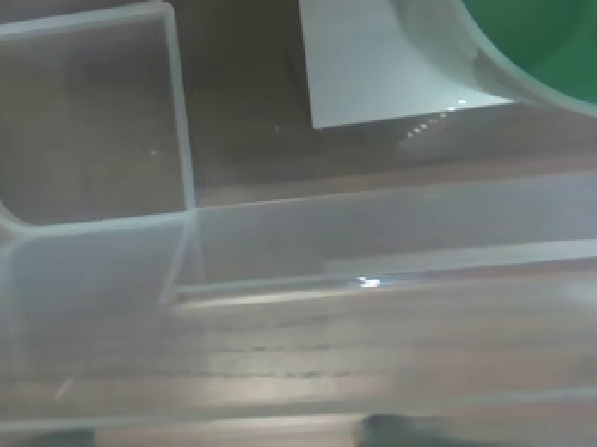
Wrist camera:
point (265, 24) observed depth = 0.184 metres
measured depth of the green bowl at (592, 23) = 0.184 metres
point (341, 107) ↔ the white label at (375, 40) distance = 0.023 metres
